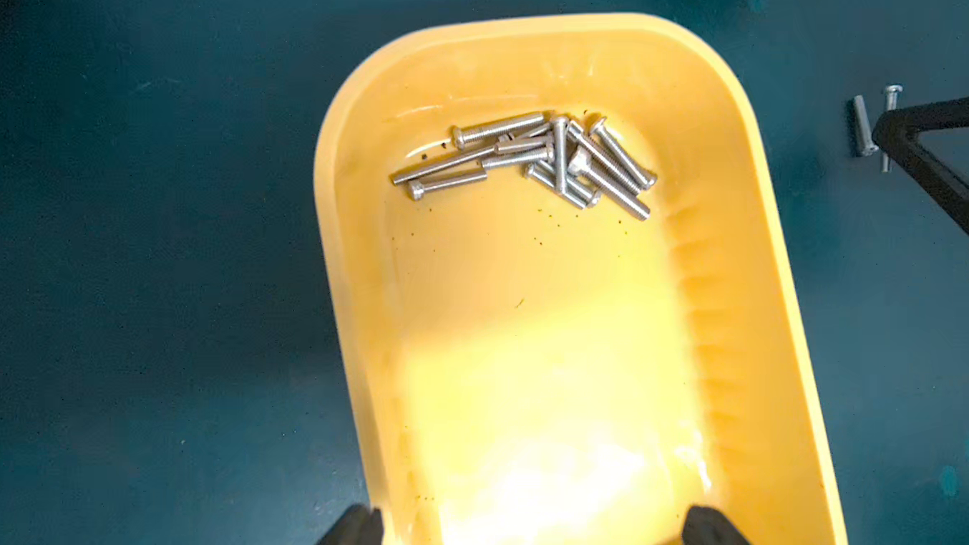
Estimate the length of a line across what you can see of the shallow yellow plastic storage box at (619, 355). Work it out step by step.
Real span ≈ 16.0 cm
Edges: (353, 406), (800, 322)
Span in pixels = √((800 − 353)² + (406 − 322)²) = 455 px
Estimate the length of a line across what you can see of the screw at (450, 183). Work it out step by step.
Real span ≈ 3.4 cm
Edges: (409, 191), (486, 178)
Span in pixels = √((486 − 409)² + (191 − 178)²) = 78 px
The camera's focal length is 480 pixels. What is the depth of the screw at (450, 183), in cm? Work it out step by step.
Distance = focal length × real span / span in pixels = 480 × 3.4 / 78 = 20.9 cm
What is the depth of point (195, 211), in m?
0.189
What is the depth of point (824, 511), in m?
0.180
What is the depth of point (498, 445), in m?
0.211
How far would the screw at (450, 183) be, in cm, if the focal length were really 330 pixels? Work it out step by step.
Distance = focal length × real span / span in pixels = 330 × 3.4 / 78 = 14.4 cm
